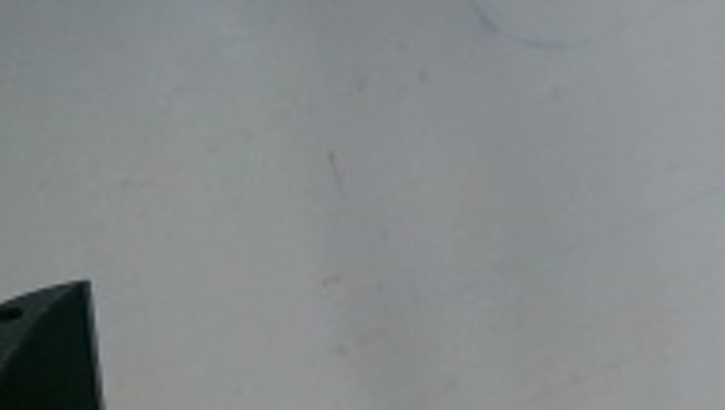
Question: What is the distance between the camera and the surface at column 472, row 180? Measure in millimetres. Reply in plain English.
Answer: It's about 300 mm away.

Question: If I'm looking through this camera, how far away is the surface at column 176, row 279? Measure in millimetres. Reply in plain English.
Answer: The depth is 286 mm.

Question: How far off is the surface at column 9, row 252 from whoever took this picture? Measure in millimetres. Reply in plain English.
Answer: Maybe 274 mm.

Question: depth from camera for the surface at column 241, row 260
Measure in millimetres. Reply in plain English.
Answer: 290 mm or so.

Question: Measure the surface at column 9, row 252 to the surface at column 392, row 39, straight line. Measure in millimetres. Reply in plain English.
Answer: Around 148 mm, point to point.

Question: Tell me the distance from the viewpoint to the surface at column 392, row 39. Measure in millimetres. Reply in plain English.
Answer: Somewhere near 286 mm.

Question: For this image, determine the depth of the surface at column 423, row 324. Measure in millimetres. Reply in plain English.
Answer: Depth: 306 mm.

